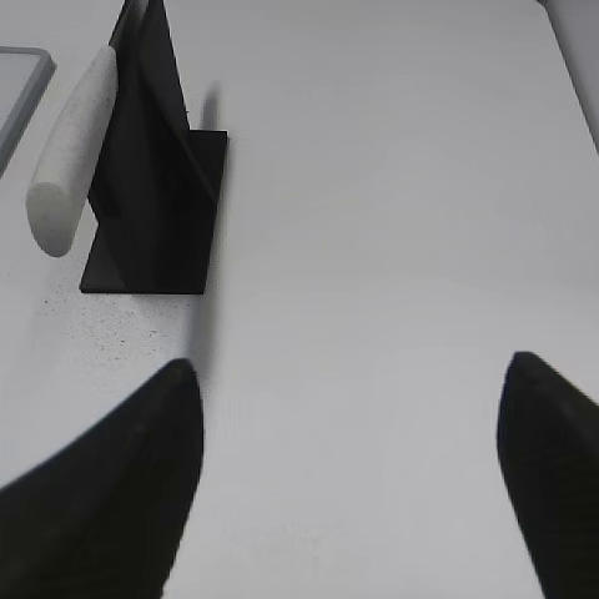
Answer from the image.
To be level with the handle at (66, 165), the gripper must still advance 6 in.
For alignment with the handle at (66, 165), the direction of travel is left.
